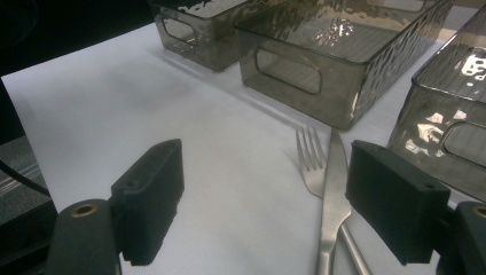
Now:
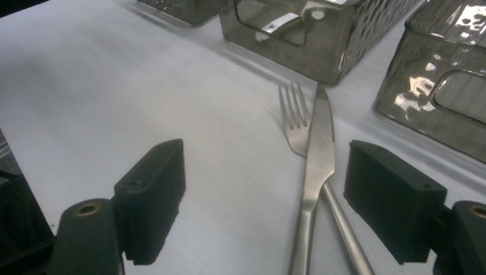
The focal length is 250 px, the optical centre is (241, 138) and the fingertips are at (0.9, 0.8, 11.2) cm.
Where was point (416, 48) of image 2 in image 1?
[423, 101]
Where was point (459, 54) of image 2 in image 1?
[462, 107]
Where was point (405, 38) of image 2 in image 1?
[412, 91]
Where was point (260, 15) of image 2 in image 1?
[276, 64]
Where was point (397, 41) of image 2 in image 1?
[405, 92]
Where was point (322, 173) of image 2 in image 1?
[339, 215]
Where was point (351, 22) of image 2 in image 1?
[362, 76]
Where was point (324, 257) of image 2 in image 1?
out of view
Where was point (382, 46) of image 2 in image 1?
[391, 94]
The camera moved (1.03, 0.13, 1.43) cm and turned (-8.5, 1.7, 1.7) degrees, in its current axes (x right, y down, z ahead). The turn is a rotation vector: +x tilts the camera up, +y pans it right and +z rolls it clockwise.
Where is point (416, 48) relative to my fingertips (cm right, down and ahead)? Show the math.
Same point in image 1: (423, 101)
Lens distortion: small
Without the rotation = (423, 101) rotated by (8.5, -1.7, -1.7) degrees = (416, 58)
Parallax in y = 58 − 48 = 10 px
Pixels from centre = 58 − 138 = -80 px
Depth = (focal length × move down − pixels from centre × move ahead) / parallax = (250 × 0.13 − (-80) × 1.43) / 10 = (32.5 − (-114.4)) / 10 = 146.9 / 10 = 14.7 cm
Right of the camera = (x − centre x) × depth / focal length = (416 − 241) × 14.7 / 250 = 10.3 cm
Down from the camera = (y − centre y) × depth / focal length = (48 − 138) × 14.7 / 250 = -5.3 cm
Offset = (right, down, depth) − fingertips = (10.3, -5.3, 14.7) − (0.9, 0.8, 11.2) = (9.4, -6.1, 3.5) cm
Between the fingers? no
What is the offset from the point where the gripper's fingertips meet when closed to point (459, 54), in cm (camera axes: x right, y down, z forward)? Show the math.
Same point in image 1: (462, 107)
Lens distortion: small
Without the rotation = (462, 107) rotated by (8.5, -1.7, -1.7) degrees = (454, 63)
Parallax in y = 63 − 54 = 9 px, too small to triangulate
Estimated depth ≈ 14.2 cm
Right of the camera = (x − centre x) × depth / focal length = (459 − 241) × 14.2 / 250 = 12.4 cm
Down from the camera = (y − centre y) × depth / focal length = (54 − 138) × 14.2 / 250 = -4.8 cm
Offset = (right, down, depth) − fingertips = (12.4, -4.8, 14.2) − (0.9, 0.8, 11.2) = (11.5, -5.6, 3.0) cm
Between the fingers? no
